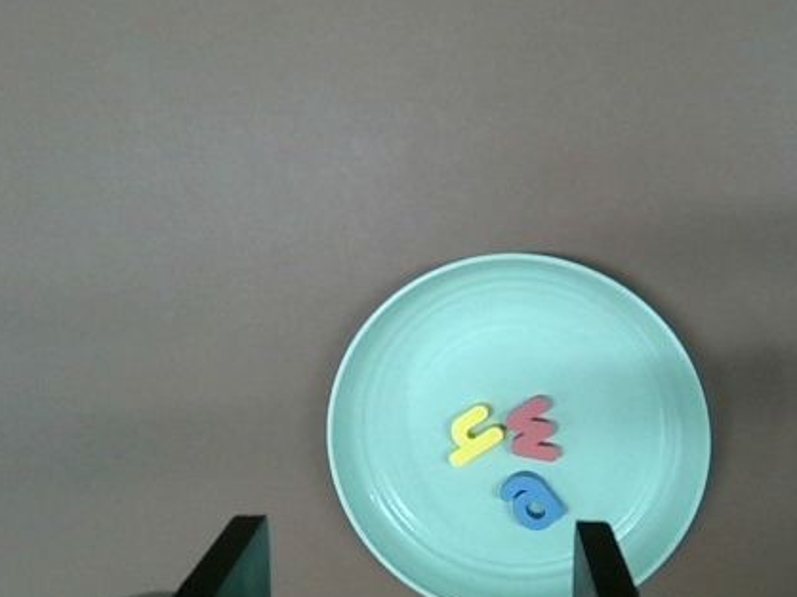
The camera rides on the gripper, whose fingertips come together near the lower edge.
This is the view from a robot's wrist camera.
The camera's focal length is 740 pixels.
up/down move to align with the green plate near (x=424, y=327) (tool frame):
23 millimetres up
